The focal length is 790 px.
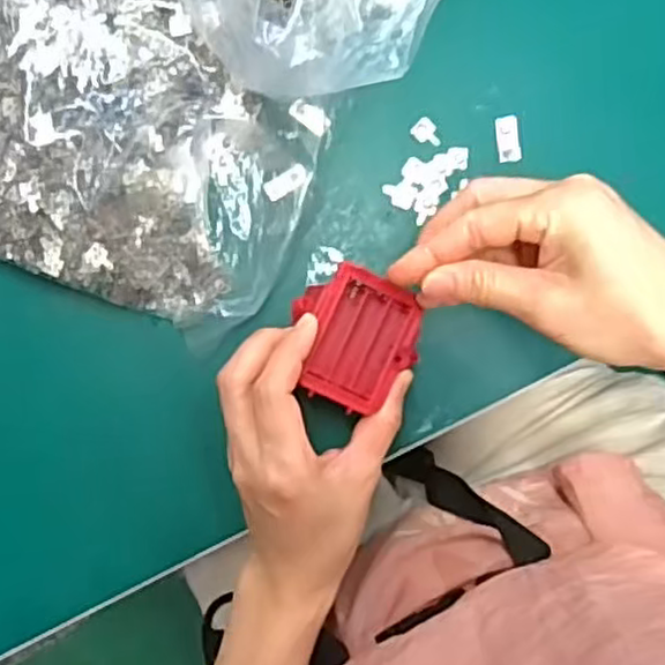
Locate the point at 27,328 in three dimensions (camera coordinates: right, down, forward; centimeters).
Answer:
(-18.2, -0.2, 44.3)

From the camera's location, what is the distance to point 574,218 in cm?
34.1

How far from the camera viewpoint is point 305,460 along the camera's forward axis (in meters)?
0.372

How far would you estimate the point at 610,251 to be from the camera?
338mm

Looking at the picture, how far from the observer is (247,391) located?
376 millimetres

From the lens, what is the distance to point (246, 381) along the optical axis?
376 mm

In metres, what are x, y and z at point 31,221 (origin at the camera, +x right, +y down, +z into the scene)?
(-0.160, -0.059, 0.397)

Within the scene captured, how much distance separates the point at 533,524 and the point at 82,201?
304 mm

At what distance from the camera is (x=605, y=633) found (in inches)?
12.37

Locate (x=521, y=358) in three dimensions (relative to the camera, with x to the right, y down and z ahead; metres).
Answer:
(0.098, 0.014, 0.465)

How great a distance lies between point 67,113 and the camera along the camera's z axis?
1.287ft

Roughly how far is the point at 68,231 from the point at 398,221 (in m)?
0.178

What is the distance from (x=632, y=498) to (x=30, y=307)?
351 millimetres

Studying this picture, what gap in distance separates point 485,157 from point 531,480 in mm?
201

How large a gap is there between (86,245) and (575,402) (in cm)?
33.5

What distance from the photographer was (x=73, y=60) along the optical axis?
38.7 cm

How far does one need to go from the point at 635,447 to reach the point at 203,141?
13.33 inches

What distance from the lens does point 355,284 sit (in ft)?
1.313
